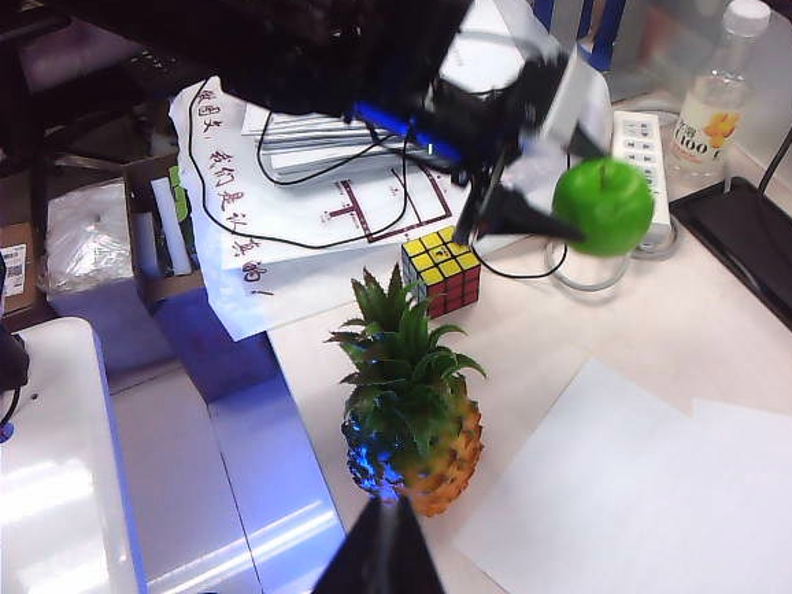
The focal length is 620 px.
[request] I need the pineapple at the apple. Do I move it left or right in the picture?
[reply] right
[request] If the bottle stays put, which way does the pineapple go to reach it, right or left?
[reply] right
[request] Would you say the apple is wider than 20 centimetres? (Y/N)
[reply] N
